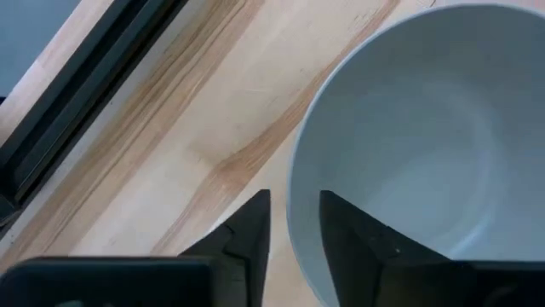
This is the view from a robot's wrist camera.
Operator: Aligning with the black frame rail at [134, 20]. Lateral correction? Vertical correction? (Unit: millimetres) Leave out the unit. Use signs: + is left and down.
Robot: 87, -74
Operator: How far is the top bowl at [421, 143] from the end of the gripper fingers? (Unit: millimetres) Leave out the unit.
Robot: 105
Operator: From the fingertips, how far forward (along the gripper axis) is the black frame rail at [134, 20]? (Unit: millimetres) Leave out the unit.
Robot: 69
